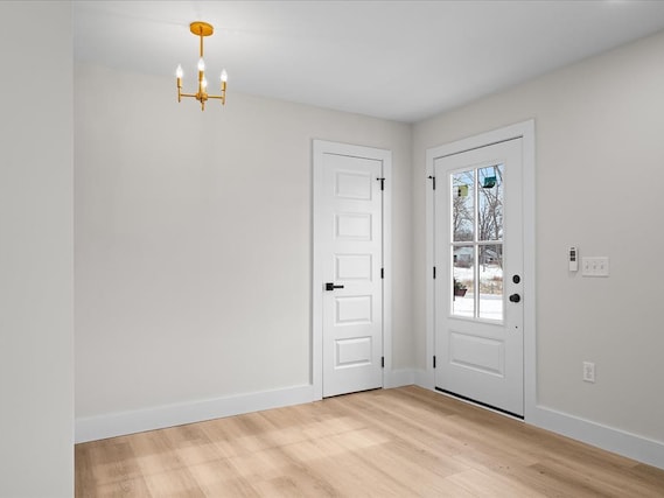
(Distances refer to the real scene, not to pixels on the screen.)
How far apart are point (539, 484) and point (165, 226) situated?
2894 mm

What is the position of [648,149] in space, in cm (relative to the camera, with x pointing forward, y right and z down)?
(269, 187, -59)

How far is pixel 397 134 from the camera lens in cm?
451

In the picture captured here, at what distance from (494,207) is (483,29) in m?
1.47

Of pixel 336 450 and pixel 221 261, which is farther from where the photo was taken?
pixel 221 261

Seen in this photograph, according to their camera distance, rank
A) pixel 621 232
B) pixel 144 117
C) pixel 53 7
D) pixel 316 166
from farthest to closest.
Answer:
pixel 316 166
pixel 144 117
pixel 621 232
pixel 53 7

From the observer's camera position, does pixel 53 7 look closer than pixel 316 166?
Yes

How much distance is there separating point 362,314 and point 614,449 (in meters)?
2.15

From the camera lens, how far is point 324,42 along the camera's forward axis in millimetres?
2827

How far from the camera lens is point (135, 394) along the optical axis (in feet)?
10.7

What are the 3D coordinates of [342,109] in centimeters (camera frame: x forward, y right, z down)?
(411, 9, -125)

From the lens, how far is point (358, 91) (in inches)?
144

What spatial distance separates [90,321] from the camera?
3.14 meters

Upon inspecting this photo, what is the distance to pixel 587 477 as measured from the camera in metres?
2.51

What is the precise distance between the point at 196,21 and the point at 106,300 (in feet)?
6.26

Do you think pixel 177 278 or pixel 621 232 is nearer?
pixel 621 232

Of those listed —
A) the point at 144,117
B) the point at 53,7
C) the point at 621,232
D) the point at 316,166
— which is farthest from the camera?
the point at 316,166

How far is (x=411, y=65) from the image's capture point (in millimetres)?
3171

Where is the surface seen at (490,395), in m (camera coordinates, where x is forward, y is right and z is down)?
(3.69, 1.28, 1.19)

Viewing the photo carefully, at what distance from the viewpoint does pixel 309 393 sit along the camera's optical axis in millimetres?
3925

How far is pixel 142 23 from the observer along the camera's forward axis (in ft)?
8.57

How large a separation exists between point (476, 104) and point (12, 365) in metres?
3.72

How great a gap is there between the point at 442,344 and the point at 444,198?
4.37 feet
